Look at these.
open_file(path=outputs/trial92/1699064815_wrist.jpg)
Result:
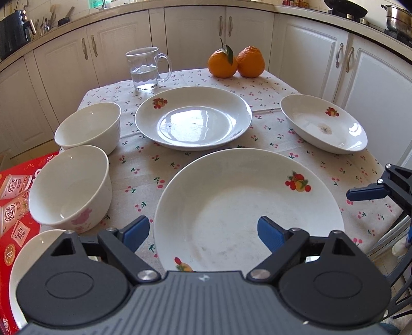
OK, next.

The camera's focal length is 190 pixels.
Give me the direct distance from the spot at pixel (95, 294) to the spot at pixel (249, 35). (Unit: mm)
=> 1431
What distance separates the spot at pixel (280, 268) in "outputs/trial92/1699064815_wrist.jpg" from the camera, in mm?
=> 62
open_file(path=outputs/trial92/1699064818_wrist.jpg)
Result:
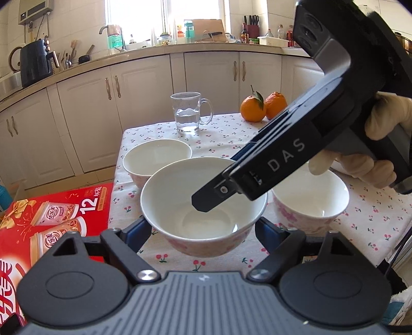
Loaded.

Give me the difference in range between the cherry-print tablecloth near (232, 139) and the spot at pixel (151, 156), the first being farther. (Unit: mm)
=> 127
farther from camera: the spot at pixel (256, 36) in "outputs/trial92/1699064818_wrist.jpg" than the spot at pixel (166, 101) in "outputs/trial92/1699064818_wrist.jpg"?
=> Yep
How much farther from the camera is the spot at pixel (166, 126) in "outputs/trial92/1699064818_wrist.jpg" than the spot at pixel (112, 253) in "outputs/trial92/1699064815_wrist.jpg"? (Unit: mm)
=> 482
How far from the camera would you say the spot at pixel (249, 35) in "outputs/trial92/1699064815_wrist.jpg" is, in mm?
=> 1036
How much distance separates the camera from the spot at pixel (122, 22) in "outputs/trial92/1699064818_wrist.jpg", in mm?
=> 1161
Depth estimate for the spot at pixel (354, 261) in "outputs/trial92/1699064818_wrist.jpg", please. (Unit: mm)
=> 53
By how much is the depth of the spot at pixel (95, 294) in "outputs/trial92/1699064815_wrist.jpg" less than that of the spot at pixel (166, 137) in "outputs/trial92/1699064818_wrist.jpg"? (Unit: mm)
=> 437
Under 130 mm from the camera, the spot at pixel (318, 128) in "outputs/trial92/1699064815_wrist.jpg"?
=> Nope
